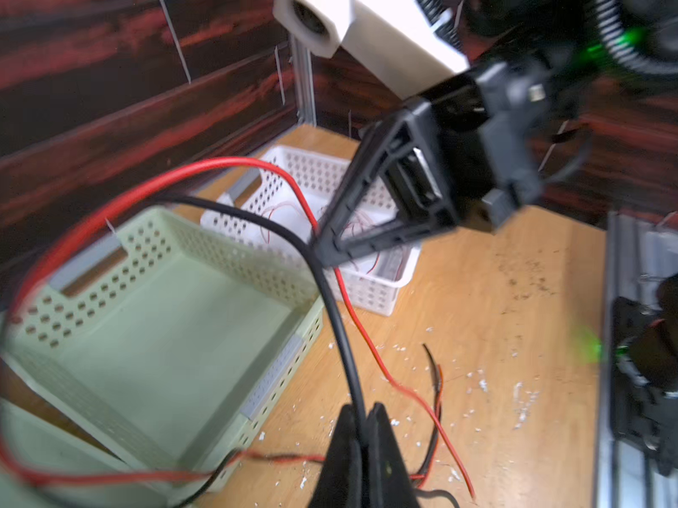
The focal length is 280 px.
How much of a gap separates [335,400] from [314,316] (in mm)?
102

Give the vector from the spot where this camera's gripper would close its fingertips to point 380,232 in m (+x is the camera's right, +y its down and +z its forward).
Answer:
(0.017, -0.064, 0.066)

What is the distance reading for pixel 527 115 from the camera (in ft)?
0.47

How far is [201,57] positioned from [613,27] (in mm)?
582

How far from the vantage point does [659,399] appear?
0.954ft

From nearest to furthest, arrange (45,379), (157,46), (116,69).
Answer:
1. (45,379)
2. (116,69)
3. (157,46)

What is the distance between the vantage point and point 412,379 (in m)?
0.34

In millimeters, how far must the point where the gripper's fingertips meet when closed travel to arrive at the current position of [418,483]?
255

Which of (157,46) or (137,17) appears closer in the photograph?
(137,17)

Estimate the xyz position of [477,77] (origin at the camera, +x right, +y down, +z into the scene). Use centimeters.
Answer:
(5.6, -6.7, 11.2)

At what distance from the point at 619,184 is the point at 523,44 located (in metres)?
0.52

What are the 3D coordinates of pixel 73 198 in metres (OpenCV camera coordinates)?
(-0.391, -0.076, 0.459)

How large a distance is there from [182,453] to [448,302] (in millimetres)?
357

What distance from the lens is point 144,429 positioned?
1.047 feet

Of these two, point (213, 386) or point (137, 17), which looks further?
point (137, 17)

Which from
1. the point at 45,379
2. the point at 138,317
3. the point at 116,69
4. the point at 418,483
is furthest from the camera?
the point at 116,69

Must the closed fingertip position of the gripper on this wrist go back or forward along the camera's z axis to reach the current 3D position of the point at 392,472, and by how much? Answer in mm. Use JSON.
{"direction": "back", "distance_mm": 27}

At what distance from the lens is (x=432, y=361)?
35.0cm

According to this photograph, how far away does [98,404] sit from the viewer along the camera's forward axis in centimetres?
31.7

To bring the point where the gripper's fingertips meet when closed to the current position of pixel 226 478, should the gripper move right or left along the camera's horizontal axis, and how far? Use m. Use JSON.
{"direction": "left", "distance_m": 0.114}

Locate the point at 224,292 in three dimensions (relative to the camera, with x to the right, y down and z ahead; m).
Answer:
(-0.162, 0.053, 0.426)

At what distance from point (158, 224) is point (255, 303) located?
17.6 centimetres

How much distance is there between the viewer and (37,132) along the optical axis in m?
0.40

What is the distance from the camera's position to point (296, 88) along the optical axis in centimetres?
74.1

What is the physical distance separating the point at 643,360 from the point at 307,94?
79.4cm

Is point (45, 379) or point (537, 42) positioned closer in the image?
point (537, 42)

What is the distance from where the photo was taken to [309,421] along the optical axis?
317 mm
